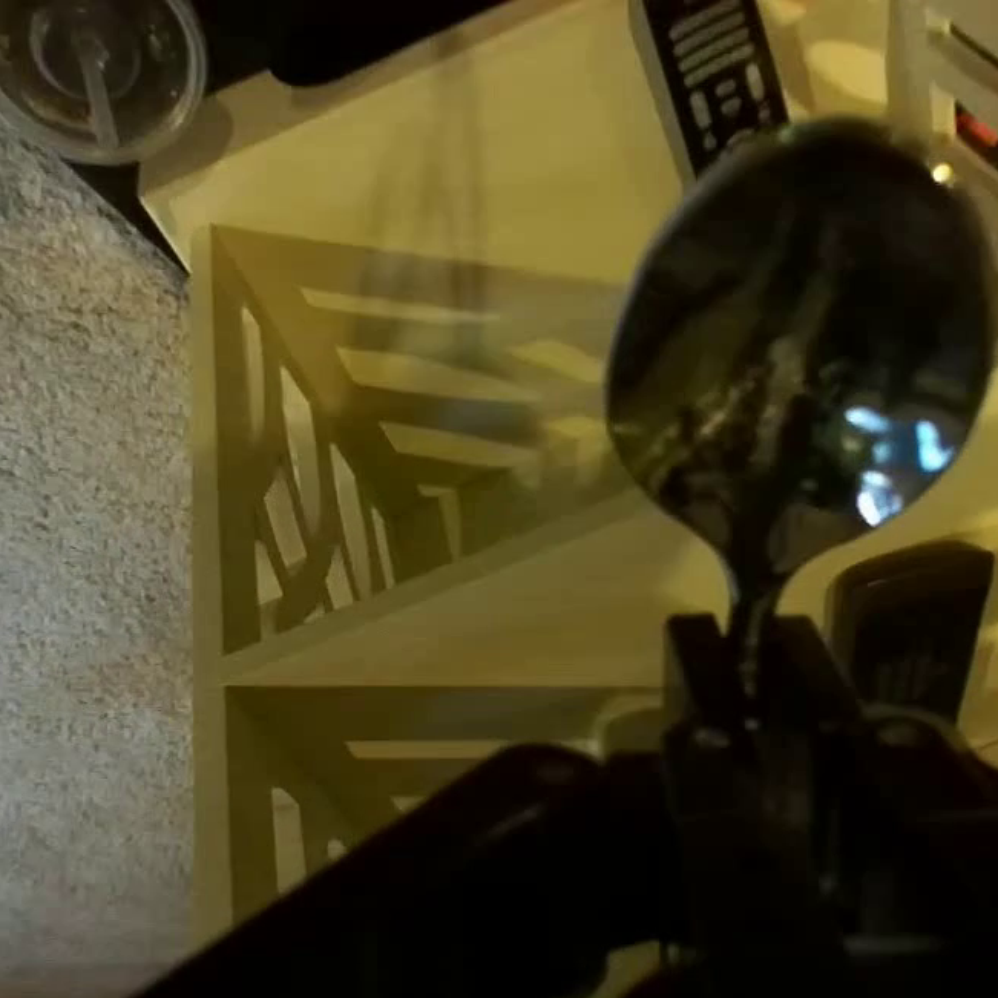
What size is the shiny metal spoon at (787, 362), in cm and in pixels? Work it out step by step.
Physical span ≈ 4.9 cm
Edges: (657, 503), (948, 188)
Span in the image = √((948 − 657)² + (503 − 188)²) = 429 px
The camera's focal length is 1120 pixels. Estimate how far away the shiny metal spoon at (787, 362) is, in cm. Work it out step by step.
Depth = focal length × physical span ÷ span in the image = 1120 × 4.9 ÷ 429 = 12.8 cm
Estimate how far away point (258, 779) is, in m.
0.374
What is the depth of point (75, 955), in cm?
198.5
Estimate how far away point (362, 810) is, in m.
0.433
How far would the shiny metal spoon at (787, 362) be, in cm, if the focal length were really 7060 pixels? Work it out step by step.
Depth = focal length × physical span ÷ span in the image = 7060 × 4.9 ÷ 429 = 80.6 cm
